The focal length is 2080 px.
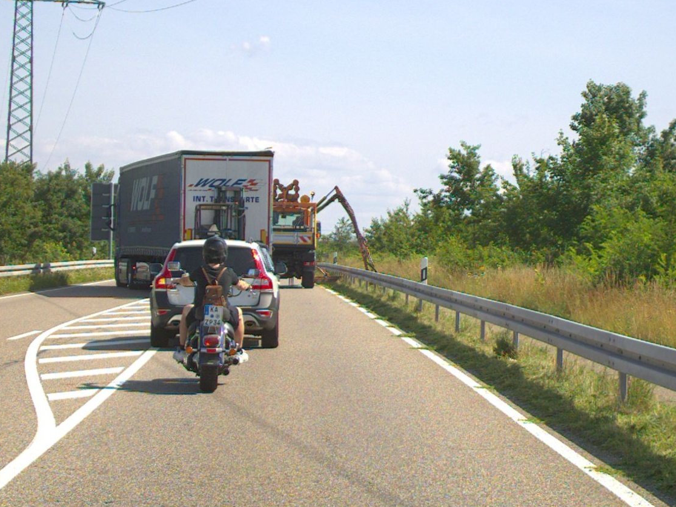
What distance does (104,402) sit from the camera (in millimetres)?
19096

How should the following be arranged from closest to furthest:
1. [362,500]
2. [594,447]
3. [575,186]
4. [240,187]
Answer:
[362,500] < [594,447] < [240,187] < [575,186]

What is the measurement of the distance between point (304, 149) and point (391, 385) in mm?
35213

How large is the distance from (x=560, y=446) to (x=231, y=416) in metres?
3.61

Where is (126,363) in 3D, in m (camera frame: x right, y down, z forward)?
(-2.56, 1.32, 25.14)

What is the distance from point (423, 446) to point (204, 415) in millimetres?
3096

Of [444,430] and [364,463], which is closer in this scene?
[364,463]

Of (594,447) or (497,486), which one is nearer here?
(497,486)

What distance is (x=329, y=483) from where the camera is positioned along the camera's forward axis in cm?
1298

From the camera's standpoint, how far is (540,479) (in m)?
13.3

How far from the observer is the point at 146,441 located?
617 inches

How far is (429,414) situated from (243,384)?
385 cm

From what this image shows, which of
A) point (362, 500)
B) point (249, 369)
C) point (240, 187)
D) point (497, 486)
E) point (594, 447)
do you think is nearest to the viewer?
point (362, 500)

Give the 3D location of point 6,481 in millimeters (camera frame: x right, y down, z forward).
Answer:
(-2053, 1406, 12870)

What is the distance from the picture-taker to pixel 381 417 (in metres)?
18.0

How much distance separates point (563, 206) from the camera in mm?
77283

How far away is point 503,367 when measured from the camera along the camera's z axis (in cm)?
2427

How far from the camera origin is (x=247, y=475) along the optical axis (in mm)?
13380

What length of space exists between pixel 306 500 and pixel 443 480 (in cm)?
142

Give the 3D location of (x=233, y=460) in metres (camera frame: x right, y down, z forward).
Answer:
(-0.72, 1.42, 14.30)

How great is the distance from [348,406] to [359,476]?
18.3 ft

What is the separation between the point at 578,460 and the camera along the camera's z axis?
1458cm

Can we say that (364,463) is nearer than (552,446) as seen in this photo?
Yes
